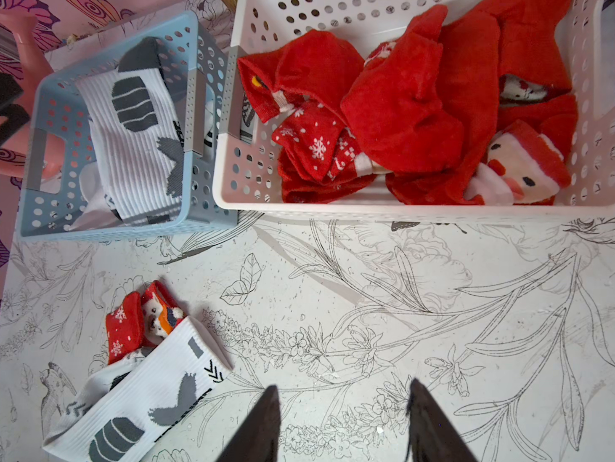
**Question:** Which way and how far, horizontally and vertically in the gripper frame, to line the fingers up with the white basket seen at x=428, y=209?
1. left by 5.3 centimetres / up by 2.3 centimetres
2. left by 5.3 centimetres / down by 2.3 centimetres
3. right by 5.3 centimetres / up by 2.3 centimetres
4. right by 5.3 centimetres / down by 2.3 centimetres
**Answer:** 3.

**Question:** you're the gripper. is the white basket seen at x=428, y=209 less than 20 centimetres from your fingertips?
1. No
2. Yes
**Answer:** 2.

